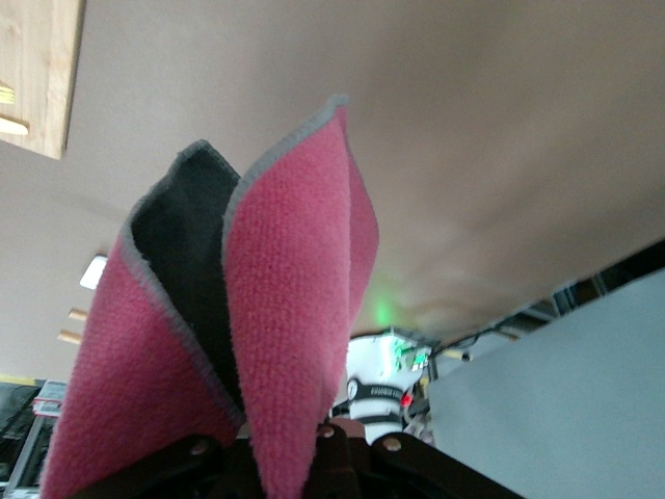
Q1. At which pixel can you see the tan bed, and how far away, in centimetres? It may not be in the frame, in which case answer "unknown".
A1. unknown

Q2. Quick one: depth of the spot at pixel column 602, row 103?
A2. It's 44.4 centimeters away.

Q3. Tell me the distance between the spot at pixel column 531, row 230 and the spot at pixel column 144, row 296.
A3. Close to 62.4 centimeters.

